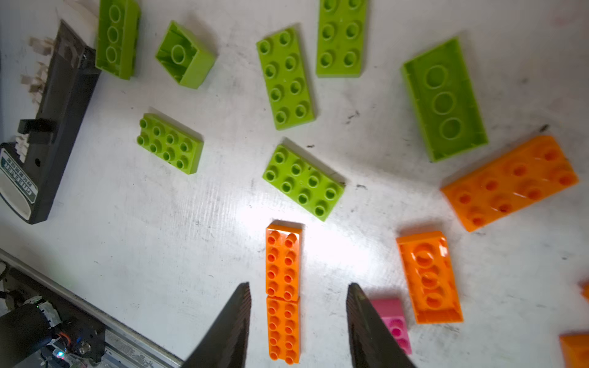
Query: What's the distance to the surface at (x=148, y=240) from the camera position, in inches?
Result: 9.1 in.
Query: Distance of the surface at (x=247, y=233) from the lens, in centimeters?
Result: 19.9 cm.
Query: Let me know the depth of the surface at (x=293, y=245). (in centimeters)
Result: 17.7 cm.
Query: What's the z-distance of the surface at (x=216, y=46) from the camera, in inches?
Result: 6.8 in.
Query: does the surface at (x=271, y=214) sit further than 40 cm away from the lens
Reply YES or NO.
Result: NO.
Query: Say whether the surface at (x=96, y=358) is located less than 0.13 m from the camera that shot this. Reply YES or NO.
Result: NO.
